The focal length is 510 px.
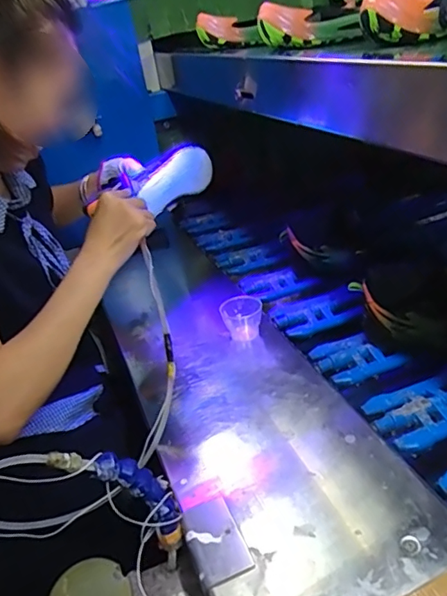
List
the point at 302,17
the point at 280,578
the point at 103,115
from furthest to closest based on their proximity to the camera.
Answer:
1. the point at 103,115
2. the point at 302,17
3. the point at 280,578

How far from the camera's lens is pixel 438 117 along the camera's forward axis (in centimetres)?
95.5

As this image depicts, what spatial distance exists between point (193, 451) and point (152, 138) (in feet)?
2.778

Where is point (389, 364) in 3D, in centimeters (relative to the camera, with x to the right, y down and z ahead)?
(24.8, 10.0, 76.6)

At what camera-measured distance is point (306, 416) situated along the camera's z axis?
63.0 cm

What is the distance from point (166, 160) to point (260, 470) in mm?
513

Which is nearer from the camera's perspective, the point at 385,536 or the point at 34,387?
the point at 385,536

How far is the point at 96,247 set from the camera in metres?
0.635

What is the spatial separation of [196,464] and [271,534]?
127 millimetres

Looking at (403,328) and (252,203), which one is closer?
(403,328)

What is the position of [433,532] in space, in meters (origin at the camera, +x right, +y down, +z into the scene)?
(0.193, 0.217, 0.473)

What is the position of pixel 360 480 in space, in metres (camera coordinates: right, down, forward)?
(0.143, 0.191, 0.535)

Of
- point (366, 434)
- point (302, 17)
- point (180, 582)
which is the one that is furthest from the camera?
point (302, 17)

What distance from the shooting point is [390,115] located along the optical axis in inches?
38.78

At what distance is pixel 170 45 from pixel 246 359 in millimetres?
808

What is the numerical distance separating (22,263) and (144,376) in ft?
1.288

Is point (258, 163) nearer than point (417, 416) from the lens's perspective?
No

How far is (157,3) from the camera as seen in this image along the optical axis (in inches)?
44.02

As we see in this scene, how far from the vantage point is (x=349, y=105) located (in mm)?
991

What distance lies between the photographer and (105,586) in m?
0.471

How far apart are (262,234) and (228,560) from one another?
83.9 centimetres

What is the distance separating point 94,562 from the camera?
0.487m

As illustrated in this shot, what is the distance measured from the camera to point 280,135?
1.280m
